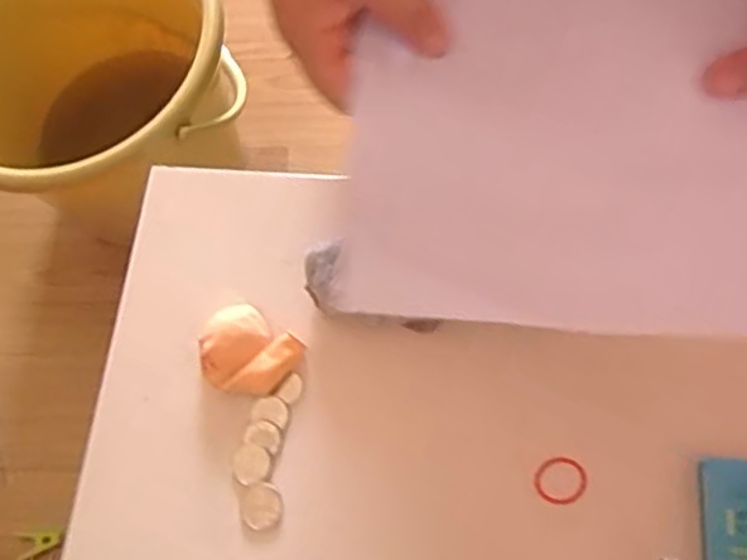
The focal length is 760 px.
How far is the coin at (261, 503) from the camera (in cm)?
44.4
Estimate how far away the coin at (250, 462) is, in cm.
44.9
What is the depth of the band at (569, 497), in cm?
44.0
